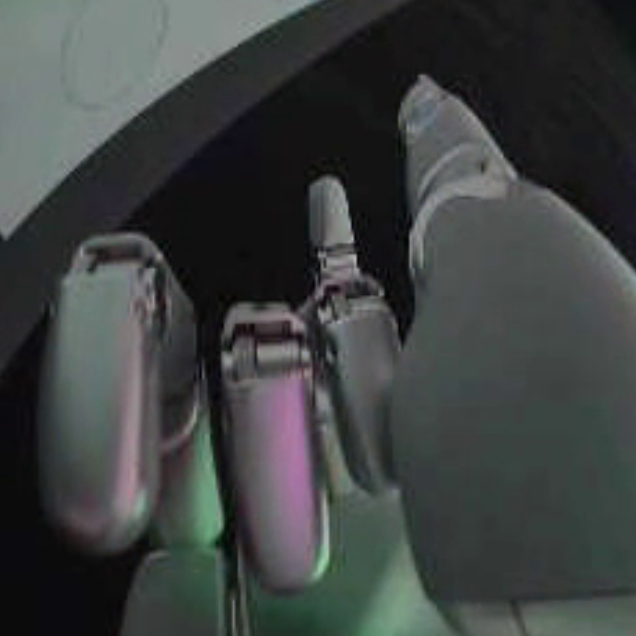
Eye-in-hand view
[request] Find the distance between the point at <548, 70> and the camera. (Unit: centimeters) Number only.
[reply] 108.3
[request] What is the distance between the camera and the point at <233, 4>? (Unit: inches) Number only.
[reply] 8.4
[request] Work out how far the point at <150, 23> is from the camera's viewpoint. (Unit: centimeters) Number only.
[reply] 17.2
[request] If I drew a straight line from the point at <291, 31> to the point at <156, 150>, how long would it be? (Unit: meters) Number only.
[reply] 0.151
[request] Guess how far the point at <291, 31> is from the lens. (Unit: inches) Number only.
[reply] 12.2
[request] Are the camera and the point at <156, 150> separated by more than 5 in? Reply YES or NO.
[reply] YES.
